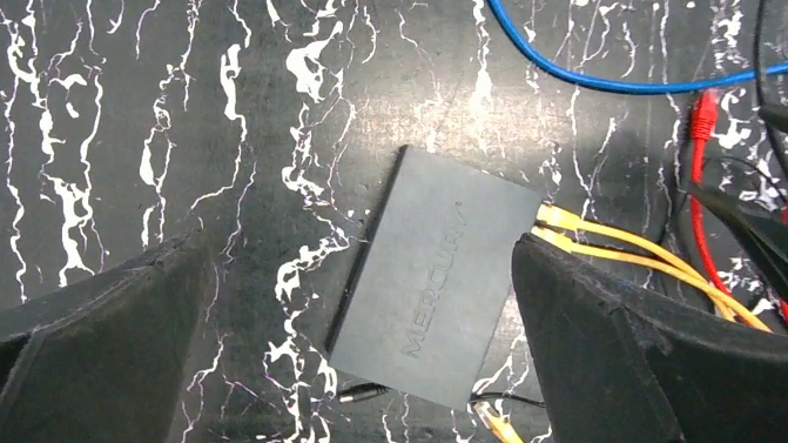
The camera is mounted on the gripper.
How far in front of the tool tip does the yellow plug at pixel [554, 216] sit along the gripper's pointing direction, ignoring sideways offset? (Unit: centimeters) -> 12.3cm.
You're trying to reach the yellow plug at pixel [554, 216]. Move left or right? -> Right.
